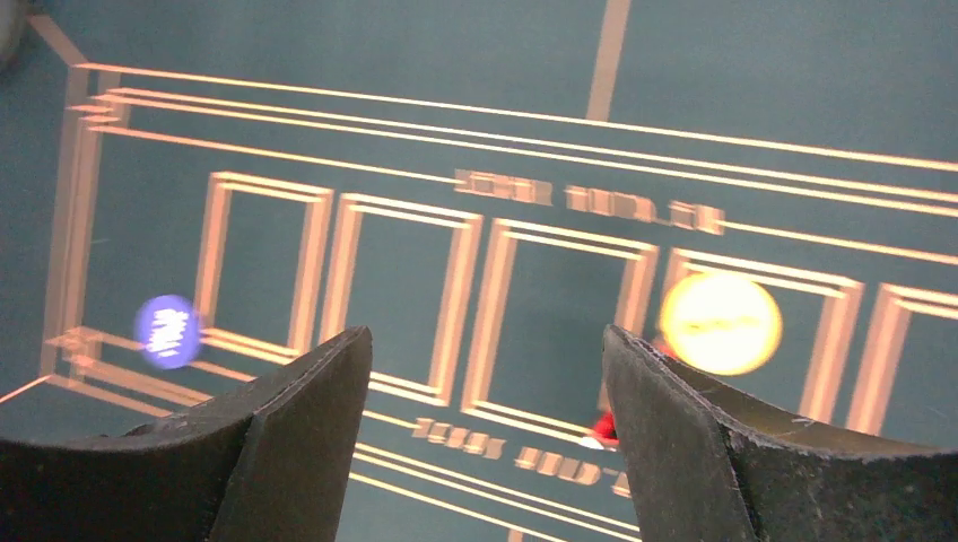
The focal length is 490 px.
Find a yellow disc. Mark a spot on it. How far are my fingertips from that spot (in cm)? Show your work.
Where the fingertips would meet: at (481, 364), depth ≈ 14.8 cm
Yellow disc: at (720, 322), depth ≈ 23.4 cm
Ahead = object depth - fingertip depth = 23.4 - 14.8 = 8.6 cm
Right of the fingertips ≈ 11.3 cm
Down from the fingertips ≈ -0.5 cm
Distance = sqrt(ahead^2 + right^2 + down^2) = sqrt(8.6^2 + 11.3^2 + (-0.5)^2) = 14.2 cm
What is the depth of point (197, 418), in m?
0.080
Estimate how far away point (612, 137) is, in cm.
24.5
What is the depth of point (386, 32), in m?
0.272
